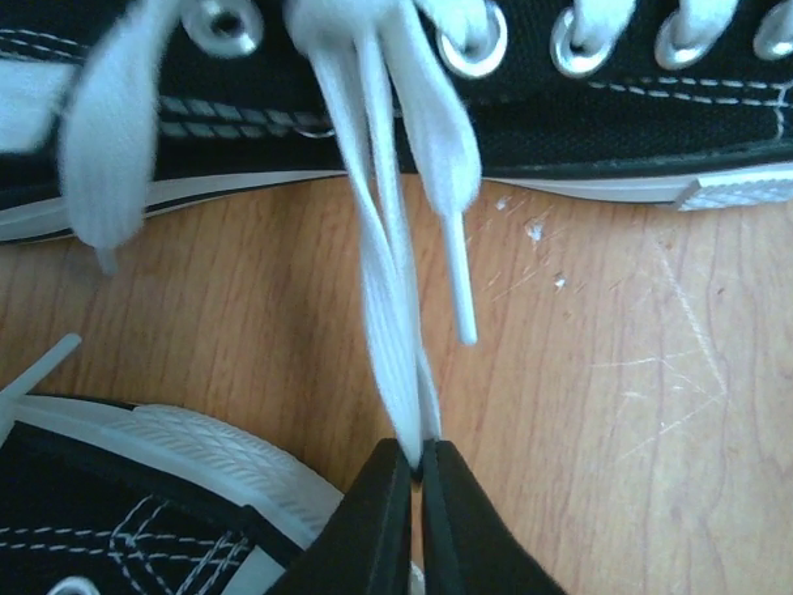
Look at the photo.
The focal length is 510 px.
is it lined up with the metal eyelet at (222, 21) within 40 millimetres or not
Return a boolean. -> False
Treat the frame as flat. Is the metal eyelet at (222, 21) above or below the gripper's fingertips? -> Above
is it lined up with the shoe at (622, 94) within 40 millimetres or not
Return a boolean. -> False
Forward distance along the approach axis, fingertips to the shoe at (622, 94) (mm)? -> 14 millimetres
